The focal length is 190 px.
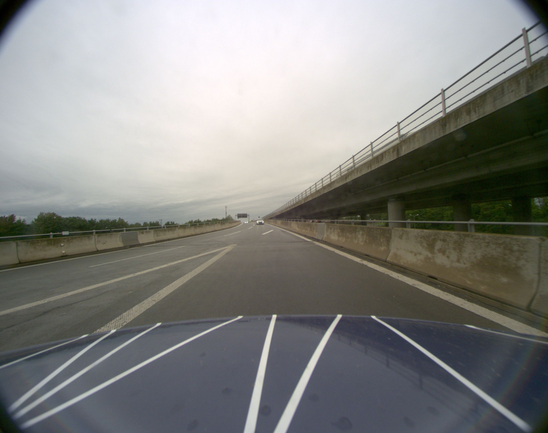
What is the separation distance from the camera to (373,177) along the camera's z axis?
43.9 ft

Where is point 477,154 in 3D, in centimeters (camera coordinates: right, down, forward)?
(820, -258, 779)

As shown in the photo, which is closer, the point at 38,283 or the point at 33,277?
the point at 38,283

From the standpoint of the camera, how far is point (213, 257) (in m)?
8.97

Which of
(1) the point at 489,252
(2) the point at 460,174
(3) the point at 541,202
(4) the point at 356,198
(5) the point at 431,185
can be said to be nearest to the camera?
(1) the point at 489,252

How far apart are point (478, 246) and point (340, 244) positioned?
559 centimetres

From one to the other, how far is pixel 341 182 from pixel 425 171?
241 inches

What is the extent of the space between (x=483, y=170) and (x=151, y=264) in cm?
1550

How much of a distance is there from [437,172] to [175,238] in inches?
809

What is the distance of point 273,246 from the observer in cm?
1135

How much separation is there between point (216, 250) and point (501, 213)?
10048 cm

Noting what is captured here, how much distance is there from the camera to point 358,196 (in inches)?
778

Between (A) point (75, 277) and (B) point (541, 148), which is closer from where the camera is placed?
(A) point (75, 277)

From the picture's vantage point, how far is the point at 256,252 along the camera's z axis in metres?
9.71

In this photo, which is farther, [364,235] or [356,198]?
[356,198]

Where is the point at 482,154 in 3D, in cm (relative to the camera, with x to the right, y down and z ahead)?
(820, -252, 760)

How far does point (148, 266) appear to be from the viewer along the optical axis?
301 inches

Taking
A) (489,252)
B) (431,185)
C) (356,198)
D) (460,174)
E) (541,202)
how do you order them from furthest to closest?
1. (541,202)
2. (356,198)
3. (431,185)
4. (460,174)
5. (489,252)

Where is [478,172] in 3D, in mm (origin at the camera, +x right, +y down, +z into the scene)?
(9693, -2195, 9153)

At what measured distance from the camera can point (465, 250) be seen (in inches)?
139

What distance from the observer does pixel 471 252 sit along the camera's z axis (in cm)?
344

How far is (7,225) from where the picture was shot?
69830 millimetres

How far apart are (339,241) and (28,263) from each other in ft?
47.1
